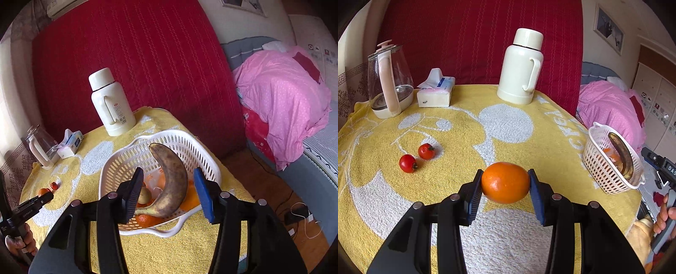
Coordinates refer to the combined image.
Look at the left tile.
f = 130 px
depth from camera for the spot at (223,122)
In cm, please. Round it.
The estimated depth of the spot at (223,122) from the camera is 102 cm.
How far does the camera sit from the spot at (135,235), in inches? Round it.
Measured from the camera, the spot at (135,235) is 6 in away.
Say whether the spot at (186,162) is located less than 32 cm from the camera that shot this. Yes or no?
Yes
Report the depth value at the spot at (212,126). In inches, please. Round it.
From the viewpoint of this photo, the spot at (212,126) is 40 in away.
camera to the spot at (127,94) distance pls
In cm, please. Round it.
In camera coordinates, the spot at (127,94) has a depth of 88 cm.
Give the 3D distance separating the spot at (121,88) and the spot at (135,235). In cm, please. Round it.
In the real scene, the spot at (121,88) and the spot at (135,235) are separated by 44 cm, point to point.
